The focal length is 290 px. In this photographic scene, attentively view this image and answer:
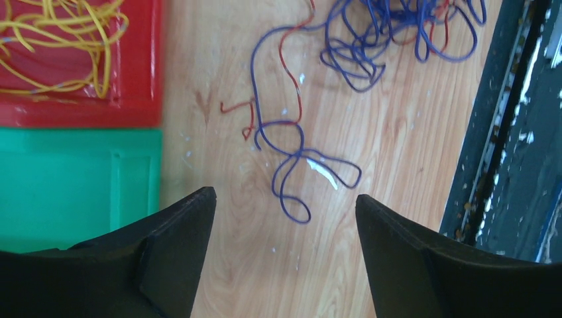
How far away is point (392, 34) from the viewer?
0.662 feet

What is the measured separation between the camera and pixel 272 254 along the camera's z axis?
230 mm

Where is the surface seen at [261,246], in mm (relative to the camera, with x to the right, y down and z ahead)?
(-20, 67, 227)

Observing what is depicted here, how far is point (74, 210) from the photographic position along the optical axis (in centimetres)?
20.2

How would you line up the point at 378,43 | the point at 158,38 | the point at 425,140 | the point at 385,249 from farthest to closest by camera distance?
the point at 425,140 → the point at 378,43 → the point at 158,38 → the point at 385,249

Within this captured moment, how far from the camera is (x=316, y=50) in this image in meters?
0.20

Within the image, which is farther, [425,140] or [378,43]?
[425,140]

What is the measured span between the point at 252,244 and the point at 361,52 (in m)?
0.17

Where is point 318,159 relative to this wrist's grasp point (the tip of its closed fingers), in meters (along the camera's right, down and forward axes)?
(0.025, -0.020, 0.067)

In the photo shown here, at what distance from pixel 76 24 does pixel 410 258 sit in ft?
0.55

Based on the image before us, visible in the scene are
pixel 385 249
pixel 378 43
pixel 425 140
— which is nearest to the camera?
pixel 385 249

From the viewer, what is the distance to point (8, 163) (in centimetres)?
18.9

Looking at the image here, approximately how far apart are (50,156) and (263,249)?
6.46 inches

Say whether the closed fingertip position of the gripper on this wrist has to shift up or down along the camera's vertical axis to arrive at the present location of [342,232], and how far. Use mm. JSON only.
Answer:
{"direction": "down", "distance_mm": 39}

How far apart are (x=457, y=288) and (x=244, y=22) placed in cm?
18.7

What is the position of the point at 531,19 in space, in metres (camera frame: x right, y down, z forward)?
(0.187, -0.109, 0.216)

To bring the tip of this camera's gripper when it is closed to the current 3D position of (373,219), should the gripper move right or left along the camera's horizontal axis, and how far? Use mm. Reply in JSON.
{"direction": "right", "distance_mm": 37}

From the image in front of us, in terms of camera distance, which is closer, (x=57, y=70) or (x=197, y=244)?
(x=197, y=244)

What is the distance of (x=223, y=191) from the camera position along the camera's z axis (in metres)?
0.21

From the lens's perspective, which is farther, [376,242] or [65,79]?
[65,79]

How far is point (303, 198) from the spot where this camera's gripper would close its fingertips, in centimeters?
7.5

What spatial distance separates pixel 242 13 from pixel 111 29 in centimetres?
8.2

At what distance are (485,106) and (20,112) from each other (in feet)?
0.97

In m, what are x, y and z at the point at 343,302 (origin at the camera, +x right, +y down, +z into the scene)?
(0.050, 0.123, 0.249)

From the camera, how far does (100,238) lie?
0.269 feet

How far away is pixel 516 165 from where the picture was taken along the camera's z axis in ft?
0.78

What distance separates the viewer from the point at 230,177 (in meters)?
0.21
